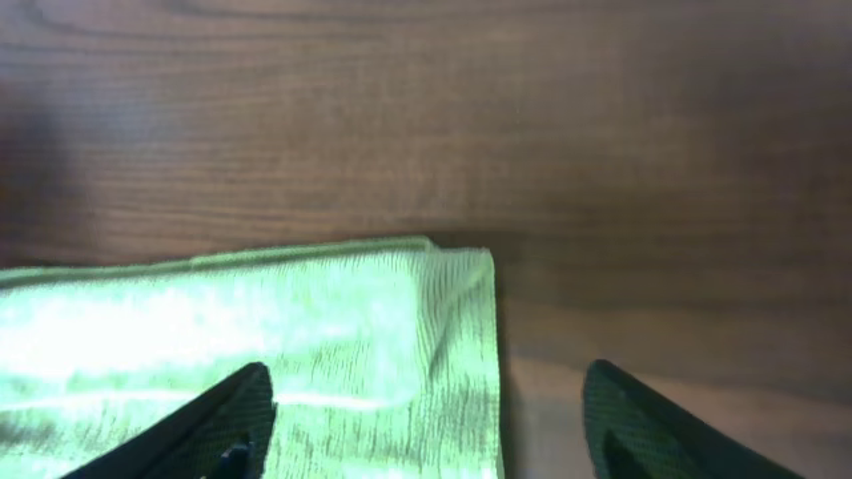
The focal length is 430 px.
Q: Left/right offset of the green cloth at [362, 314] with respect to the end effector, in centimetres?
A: 2.5 centimetres left.
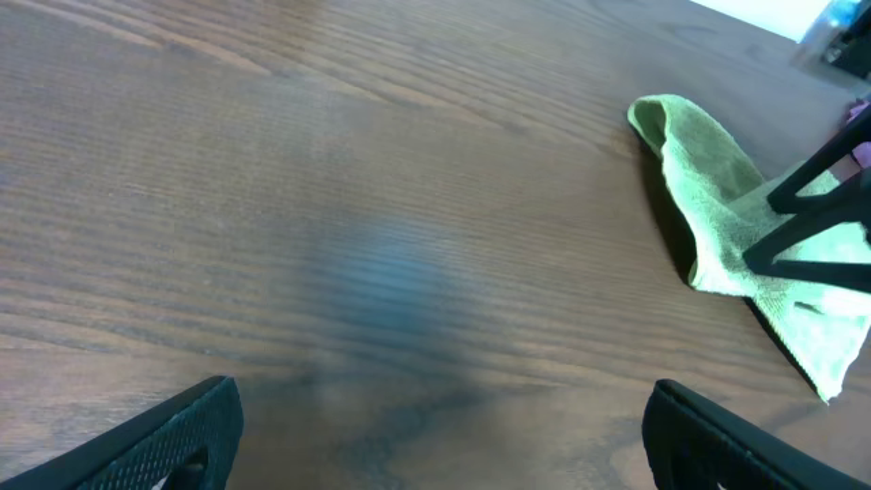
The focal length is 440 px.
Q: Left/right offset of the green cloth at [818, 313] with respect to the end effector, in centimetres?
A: 27.6 centimetres right.
